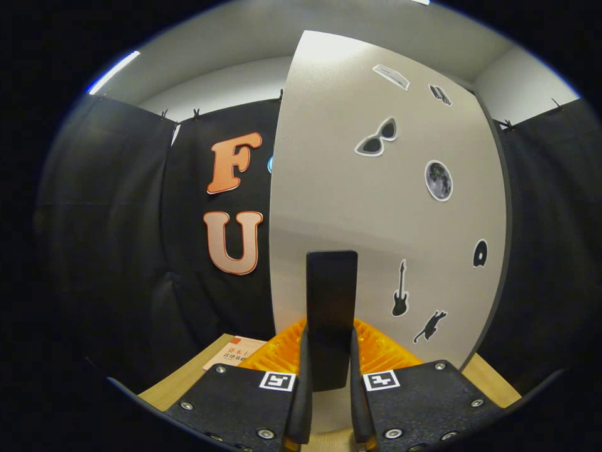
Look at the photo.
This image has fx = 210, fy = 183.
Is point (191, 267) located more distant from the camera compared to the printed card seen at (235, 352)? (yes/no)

Yes

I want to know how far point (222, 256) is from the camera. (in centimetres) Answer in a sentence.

The distance between the lens and point (222, 256) is 81.6 centimeters.

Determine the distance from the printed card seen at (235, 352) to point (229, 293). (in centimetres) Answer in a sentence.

The distance from the printed card seen at (235, 352) to point (229, 293) is 34.3 centimeters.

